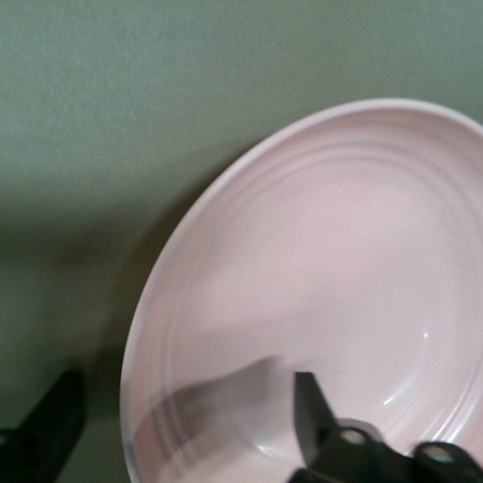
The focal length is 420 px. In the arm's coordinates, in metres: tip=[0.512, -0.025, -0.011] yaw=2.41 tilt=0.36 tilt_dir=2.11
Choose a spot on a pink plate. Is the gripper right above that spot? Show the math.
Pink plate: pixel (371, 251)
Going straight down, the gripper lands at: (188, 386)
Offset right in the image ≈ 0.077 m
Offset up in the image ≈ 0.049 m
Image right, in the arm's axes = (cos(yaw), sin(yaw)) = (cos(2.41), sin(2.41)) = (-0.744, 0.668)
Image up, in the arm's axes = (-sin(yaw), cos(yaw)) = (-0.668, -0.744)
Move = offset right × image right + offset up × image up = 0.077 × (-0.744, 0.668) + 0.049 × (-0.668, -0.744) = (-0.090, 0.015) m
Goal = tip + move = (0.512, -0.025) + (-0.090, 0.015) = (0.422, -0.010) m
Distance to move = √((-0.090)² + 0.015²) = 0.091 m
Lined up (within 0.02 m)? 0.091 ≥ 0.02, so no
